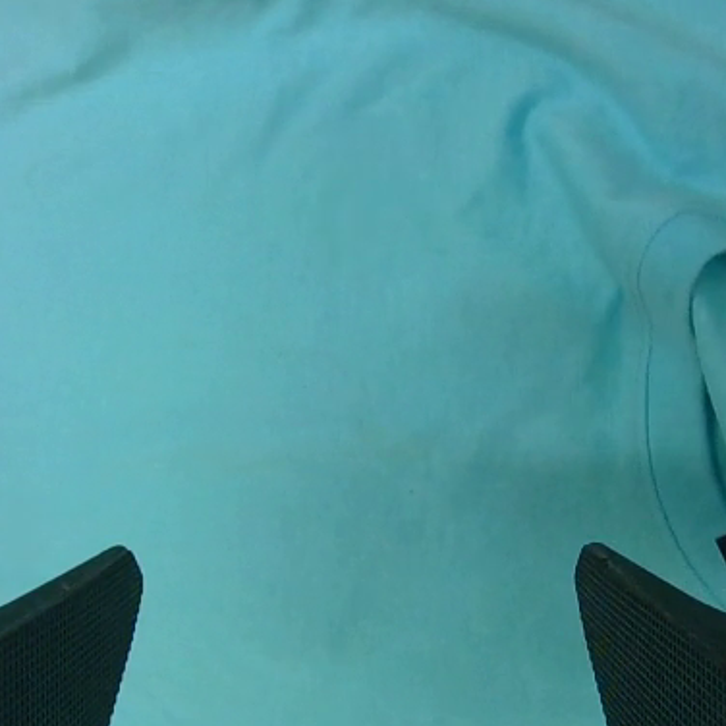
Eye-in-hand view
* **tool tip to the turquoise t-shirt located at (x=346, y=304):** 5.0 inches.
